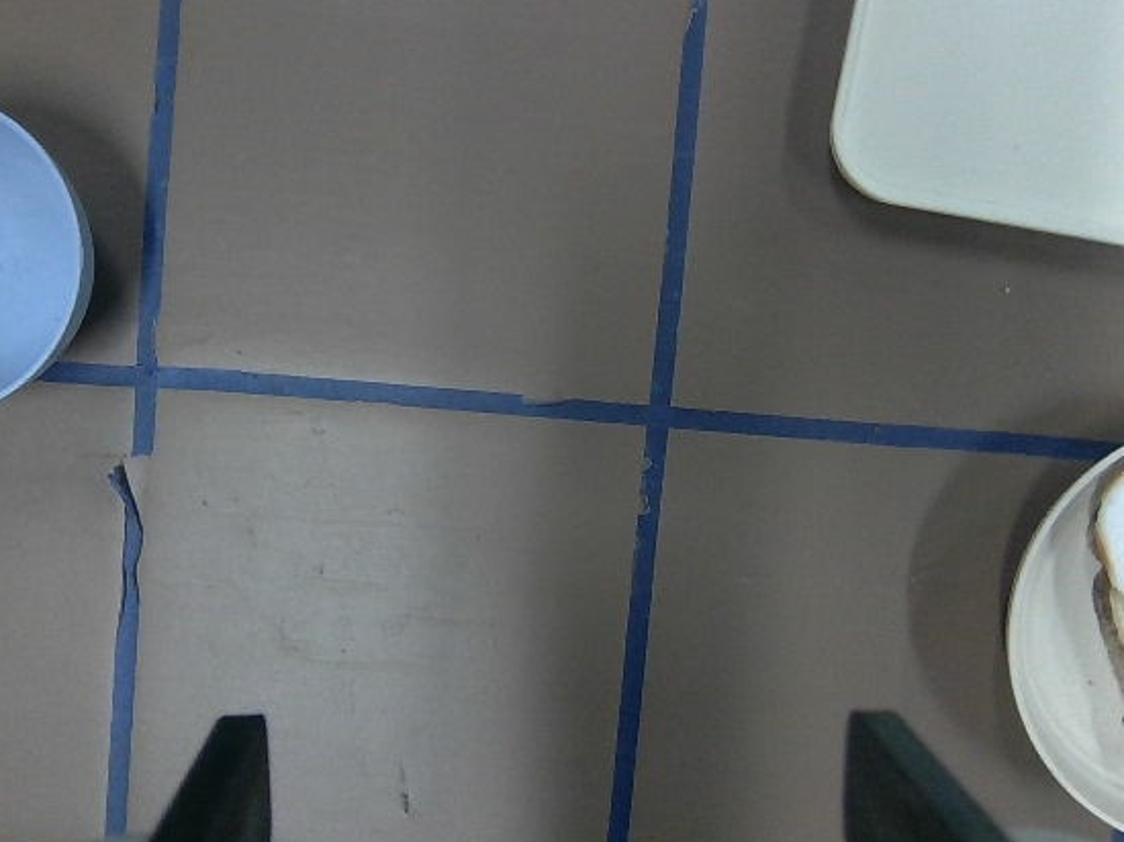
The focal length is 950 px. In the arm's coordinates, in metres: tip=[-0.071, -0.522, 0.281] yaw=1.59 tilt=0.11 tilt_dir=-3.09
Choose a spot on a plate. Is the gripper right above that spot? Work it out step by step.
Plate: at (1063, 679)
Going straight down, the gripper lands at: (510, 517)
Gap right in the image ≈ 0.254 m
Gap up in the image ≈ -0.081 m
Image right, in the arm's axes = (cos(yaw), sin(yaw)) = (cos(1.59), sin(1.59)) = (-0.019, 1.000)
Image up, in the arm's axes = (-sin(yaw), cos(yaw)) = (-1.000, -0.019)
Move = gap right × image right + gap up × image up = 0.254 × (-0.019, 1.000) + (-0.081) × (-1.000, -0.019) = (0.076, 0.256) m
Goal = tip + move = (-0.071, -0.522) + (0.076, 0.256) = (0.005, -0.266) m
Distance to move = √(0.076² + 0.256²) = 0.267 m
Lined up (within 0.02 m)? 0.267 ≥ 0.02, so no
